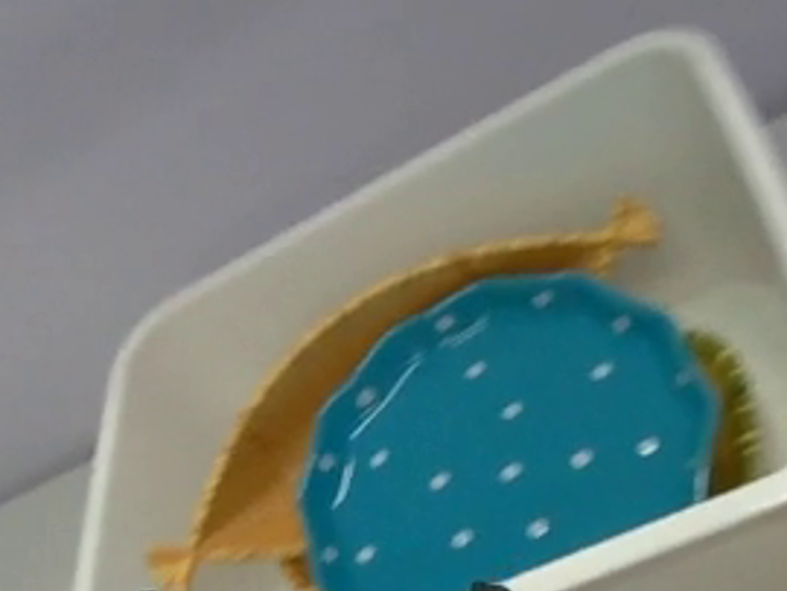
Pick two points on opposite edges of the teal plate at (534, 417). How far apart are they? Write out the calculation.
Real span ≈ 19.1 cm
Opposite edges: (300, 507), (690, 351)
Span in the image = √((690 - 300)² + (507 - 351)²) = 420 px
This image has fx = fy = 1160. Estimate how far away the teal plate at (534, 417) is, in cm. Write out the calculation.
Depth = focal length × real span / span in the image = 1160 × 19.1 / 420 = 52.8 cm
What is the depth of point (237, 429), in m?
0.569
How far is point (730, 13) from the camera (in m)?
0.653
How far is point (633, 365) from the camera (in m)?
0.513
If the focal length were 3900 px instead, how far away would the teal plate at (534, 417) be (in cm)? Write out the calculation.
Depth = focal length × real span / span in the image = 3900 × 19.1 / 420 = 177.4 cm
